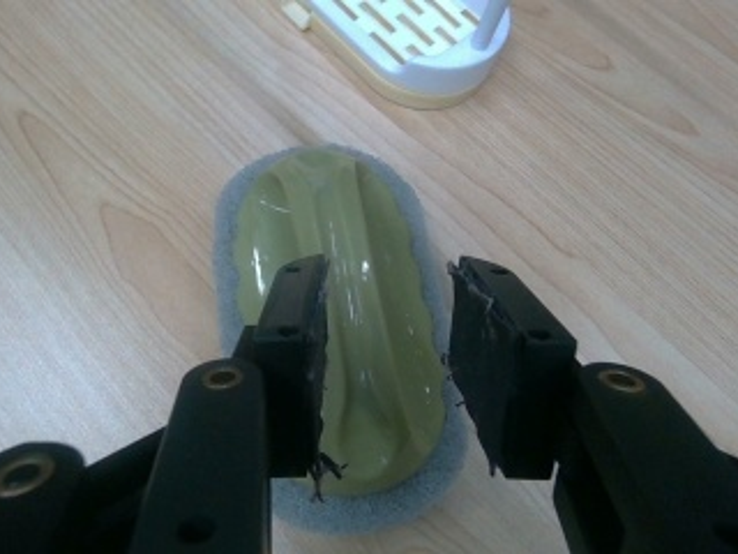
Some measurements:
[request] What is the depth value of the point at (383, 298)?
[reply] 160 mm
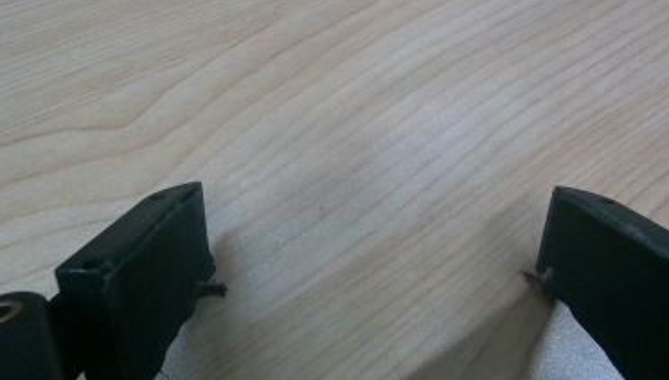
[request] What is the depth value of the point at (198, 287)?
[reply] 87 mm
